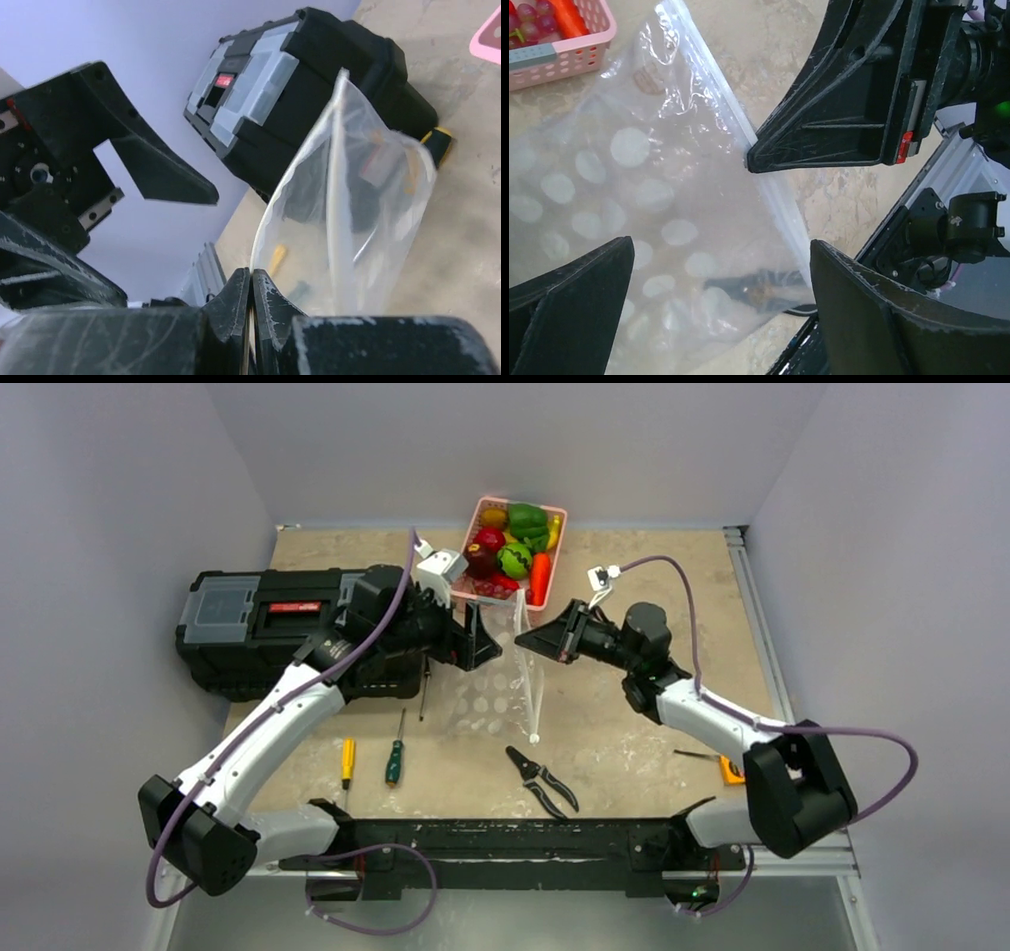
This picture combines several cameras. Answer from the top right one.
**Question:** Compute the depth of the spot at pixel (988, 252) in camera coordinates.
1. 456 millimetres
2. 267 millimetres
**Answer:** 1

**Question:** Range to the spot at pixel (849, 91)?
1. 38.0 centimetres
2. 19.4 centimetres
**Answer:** 2

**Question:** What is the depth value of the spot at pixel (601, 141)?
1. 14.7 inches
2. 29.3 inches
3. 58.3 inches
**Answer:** 1

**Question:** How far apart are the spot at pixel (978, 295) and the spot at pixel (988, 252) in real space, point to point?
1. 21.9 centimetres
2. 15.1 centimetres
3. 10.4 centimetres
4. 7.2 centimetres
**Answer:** 1

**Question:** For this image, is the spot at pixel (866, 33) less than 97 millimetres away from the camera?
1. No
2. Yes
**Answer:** 1

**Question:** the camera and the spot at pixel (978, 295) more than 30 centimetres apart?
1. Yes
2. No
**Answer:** 1

